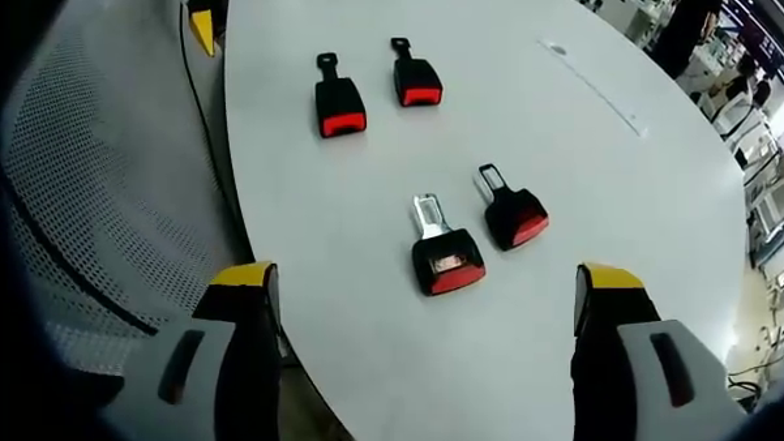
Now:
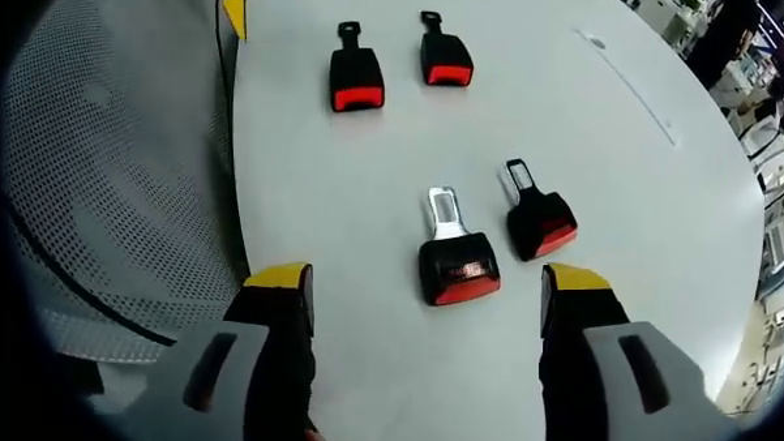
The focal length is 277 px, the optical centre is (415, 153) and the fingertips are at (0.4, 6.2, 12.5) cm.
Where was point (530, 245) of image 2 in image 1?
[507, 236]
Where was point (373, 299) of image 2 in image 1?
[374, 296]
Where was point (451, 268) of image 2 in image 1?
[441, 262]
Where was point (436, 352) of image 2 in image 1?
[432, 340]
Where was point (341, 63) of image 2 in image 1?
[324, 93]
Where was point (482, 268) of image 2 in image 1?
[467, 259]
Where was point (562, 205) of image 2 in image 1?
[532, 199]
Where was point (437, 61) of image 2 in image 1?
[410, 85]
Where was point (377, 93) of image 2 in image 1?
[360, 118]
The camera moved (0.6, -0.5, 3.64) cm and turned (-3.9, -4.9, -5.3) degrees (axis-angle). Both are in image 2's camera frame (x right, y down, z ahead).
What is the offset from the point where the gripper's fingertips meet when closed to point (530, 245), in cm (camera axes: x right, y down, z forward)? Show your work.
In image 1: (507, 236)
Lens distortion: too large to triangulate
Depth by eye ≈ 21.2 cm
Right of the camera ≈ 9.8 cm
Down from the camera ≈ 7.9 cm
Offset = (right, down, depth) - fingertips = (9.8, 7.9, 21.2) - (0.4, 6.2, 12.5) = (9.4, 1.7, 8.7) cm
Would the fingertips close on that exact spot? no
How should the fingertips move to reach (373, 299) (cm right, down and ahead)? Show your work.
In image 1: (374, 296)
Lens distortion: large, but it mostly cancels out here
Without the rotation = (374, 296) rotated by (3.9, 4.9, 5.3) degrees = (387, 268)
Disparity in y = 268 - 299 = -31 px
Pixels from centre = 268 - 153 = 115 px
Depth = (focal length · move down - pixels from centre · move ahead) / disparity = (277 · (-0.5) - 115 · 3.64) / (-31) = (-138.5 - 418.6) / (-31) = -557.1 / (-31) = 18.0 cm
Right of the camera ≈ -3.0 cm
Down from the camera ≈ 10.7 cm
Offset = (right, down, depth) - fingertips = (-3.0, 10.7, 18.0) - (0.4, 6.2, 12.5) = (-3.4, 4.5, 5.5) cm
Would the fingertips close on that exact spot? no
